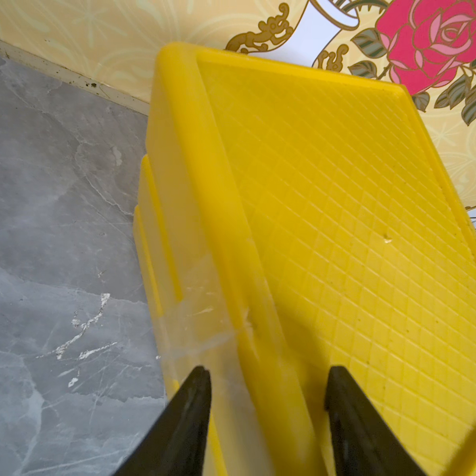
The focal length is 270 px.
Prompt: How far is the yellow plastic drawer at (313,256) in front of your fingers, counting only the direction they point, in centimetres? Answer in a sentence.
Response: Along the gripper's pointing direction, the yellow plastic drawer at (313,256) lies ahead of the fingertips by 3.6 centimetres.

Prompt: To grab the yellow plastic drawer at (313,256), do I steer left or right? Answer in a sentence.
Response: To line up with the yellow plastic drawer at (313,256), the gripper must shift right.

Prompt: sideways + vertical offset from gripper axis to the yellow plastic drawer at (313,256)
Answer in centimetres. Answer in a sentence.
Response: To line the gripper up with the yellow plastic drawer at (313,256) in its own frame, it should move 2.1 centimetres to the right and 2.7 centimetres up.

